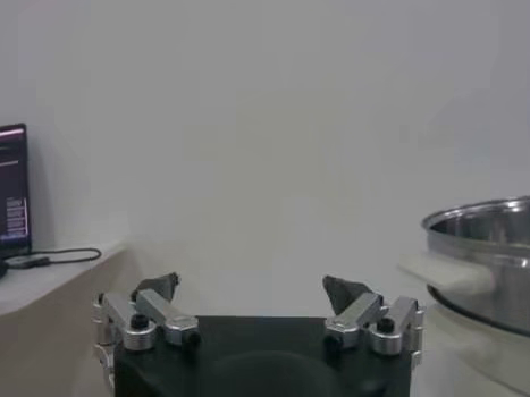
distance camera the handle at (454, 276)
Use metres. It's 0.318 m away.
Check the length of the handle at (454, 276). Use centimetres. About 8.6 cm.
